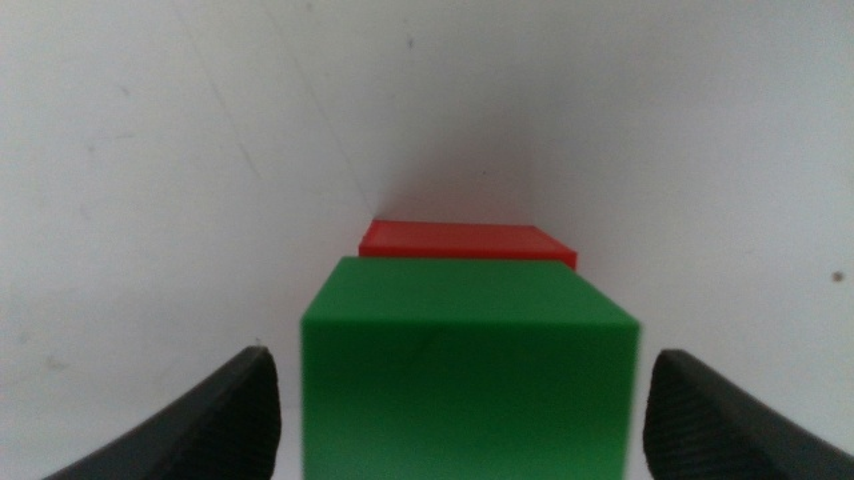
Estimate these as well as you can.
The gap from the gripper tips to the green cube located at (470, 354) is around 0.041 m.
